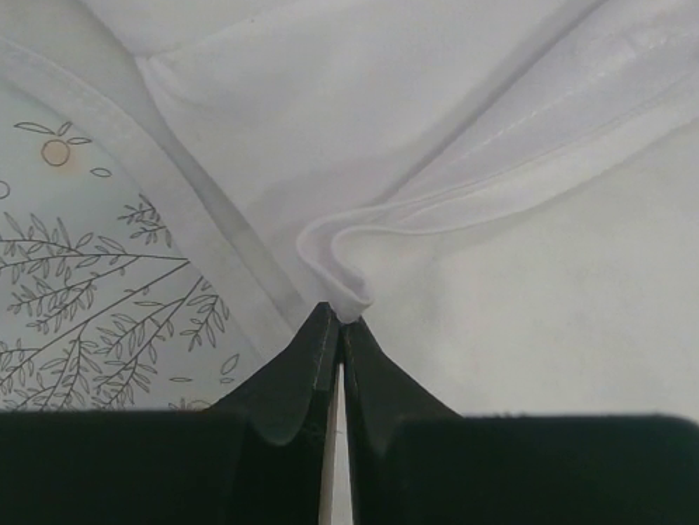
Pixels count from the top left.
1. How much distance separates the camera from the surface at 358,273? Measure in meters. Just the number.
0.168
2. What is the distance between the camera and the surface at 240,200? Measure in meters. Just the number.
0.170
3. So how far away from us is the surface at 75,235 in this picture? Measure in meters. Just the number.
0.173
4. how far apart the surface at 75,235 and the surface at 295,149
Measure in meters. Just the number.
0.076
5. If I'm looking through this camera, how far away is the surface at 155,357? Measure in meters. Just the number.
0.186
6. camera to the surface at 228,312 distance pls
Measure in meters. Just the number.
0.181
7. How distant is the surface at 228,312 from the surface at 358,273? Measure in meters. Just the number.
0.047
8. Compute the depth of the surface at 105,301 in camera coordinates. Measure in meters. Just the number.
0.179
